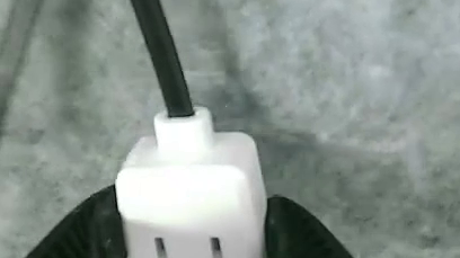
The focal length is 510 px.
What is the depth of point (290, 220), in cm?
11.4
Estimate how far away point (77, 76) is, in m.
0.13
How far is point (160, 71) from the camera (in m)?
0.11
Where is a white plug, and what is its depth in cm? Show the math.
Position in the image: (188, 184)
Edge pixels: (127, 238), (262, 226)
Span in the image = √((262 - 127)² + (238 - 226)²) = 136 px
Actual span ≈ 3.1 cm
Distance = focal length × actual span / span in the image = 510 × 3.1 / 136 = 11.6 cm
